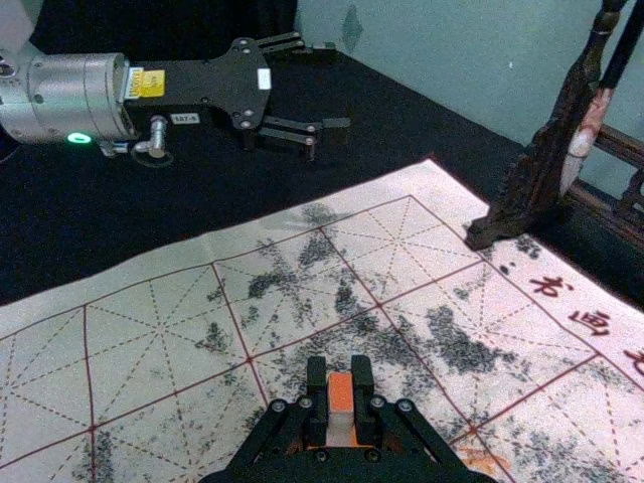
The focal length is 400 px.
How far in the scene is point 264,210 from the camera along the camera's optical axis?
0.38 m

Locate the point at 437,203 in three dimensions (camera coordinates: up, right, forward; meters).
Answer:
(0.035, 0.110, 0.369)

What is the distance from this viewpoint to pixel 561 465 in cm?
20.2

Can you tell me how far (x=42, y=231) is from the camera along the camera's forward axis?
1.210 ft

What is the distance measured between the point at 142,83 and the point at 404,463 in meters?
0.27

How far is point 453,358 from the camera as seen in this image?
25.2cm

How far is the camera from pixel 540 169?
0.945 ft

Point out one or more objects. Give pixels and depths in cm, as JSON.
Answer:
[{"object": "small block", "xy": [340, 393], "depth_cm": 15.0}]

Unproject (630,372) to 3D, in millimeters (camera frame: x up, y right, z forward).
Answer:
(-78, 186, 235)

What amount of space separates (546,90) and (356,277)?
10.99 inches

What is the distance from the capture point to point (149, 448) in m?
0.22

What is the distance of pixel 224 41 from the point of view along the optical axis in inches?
33.27

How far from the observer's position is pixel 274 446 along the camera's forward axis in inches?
4.92

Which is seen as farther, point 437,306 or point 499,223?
point 499,223

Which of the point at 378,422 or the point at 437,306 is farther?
the point at 437,306

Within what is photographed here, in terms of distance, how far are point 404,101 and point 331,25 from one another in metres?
0.29

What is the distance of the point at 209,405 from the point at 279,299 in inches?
3.47

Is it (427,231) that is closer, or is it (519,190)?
(519,190)
